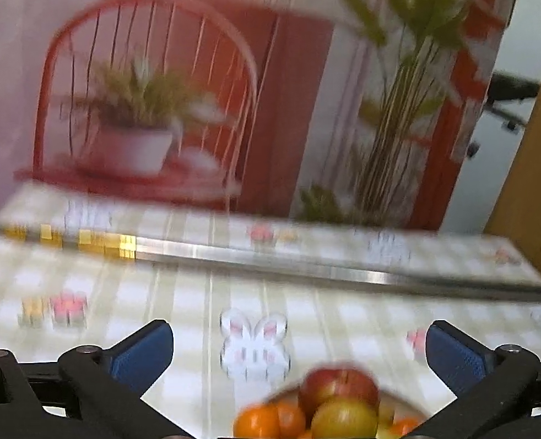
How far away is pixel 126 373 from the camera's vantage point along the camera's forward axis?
106 millimetres

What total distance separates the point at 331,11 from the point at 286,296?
0.513 m

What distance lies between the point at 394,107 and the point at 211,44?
0.381 meters

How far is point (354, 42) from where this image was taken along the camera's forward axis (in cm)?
70.7

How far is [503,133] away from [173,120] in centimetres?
94.3

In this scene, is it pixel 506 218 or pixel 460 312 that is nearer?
pixel 460 312

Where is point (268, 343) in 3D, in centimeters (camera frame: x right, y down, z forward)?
(-0.3, 12.7, 41.1)

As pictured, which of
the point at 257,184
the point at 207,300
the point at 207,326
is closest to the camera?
the point at 207,326

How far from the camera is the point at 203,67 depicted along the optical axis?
2.243ft

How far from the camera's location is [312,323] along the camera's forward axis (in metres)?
0.449

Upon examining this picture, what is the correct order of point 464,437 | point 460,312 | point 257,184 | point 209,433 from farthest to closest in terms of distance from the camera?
point 257,184 > point 460,312 > point 209,433 > point 464,437

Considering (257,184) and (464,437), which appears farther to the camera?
(257,184)

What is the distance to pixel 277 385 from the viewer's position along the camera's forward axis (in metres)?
0.362

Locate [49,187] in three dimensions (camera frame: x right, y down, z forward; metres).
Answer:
(-0.435, -0.063, 0.727)

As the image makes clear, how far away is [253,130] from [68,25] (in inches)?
15.71

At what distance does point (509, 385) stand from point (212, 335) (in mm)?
361

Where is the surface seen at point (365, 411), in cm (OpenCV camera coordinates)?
(6.5, 13.5, 26.1)

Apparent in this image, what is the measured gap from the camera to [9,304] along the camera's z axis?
0.369 m

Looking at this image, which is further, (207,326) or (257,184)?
(257,184)

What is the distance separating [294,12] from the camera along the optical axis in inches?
26.01

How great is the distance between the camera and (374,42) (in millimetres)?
713

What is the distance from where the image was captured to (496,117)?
1037 millimetres

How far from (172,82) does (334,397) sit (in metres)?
0.590
